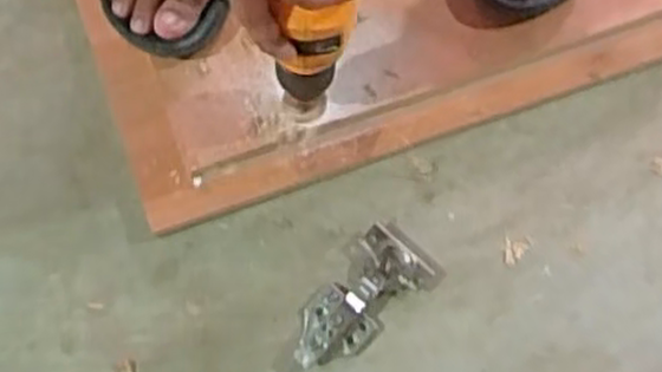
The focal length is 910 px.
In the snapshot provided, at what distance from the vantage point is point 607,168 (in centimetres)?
74.4

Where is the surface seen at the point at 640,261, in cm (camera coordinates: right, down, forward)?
(24.6, 6.0, 71.5)

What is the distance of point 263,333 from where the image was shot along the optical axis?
27.74 inches

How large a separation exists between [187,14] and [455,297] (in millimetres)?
299

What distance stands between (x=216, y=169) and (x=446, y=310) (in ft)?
0.69

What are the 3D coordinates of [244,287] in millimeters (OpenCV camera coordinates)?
(-68, 80, 716)

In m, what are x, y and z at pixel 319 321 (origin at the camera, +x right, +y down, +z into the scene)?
(-0.009, 0.104, 0.695)

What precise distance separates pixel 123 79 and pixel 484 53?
288mm

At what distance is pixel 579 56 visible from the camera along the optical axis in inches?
28.60

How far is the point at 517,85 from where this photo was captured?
28.68 inches

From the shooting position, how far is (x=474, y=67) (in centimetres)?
71.2

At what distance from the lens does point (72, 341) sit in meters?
0.70

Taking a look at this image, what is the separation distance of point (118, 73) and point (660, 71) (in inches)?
17.68

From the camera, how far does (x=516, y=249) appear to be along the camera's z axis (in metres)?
0.72

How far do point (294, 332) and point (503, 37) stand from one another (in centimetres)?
28.3

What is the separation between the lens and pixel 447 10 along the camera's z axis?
715mm

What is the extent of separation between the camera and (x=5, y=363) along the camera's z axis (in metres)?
0.70

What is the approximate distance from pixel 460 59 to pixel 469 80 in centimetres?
1.8
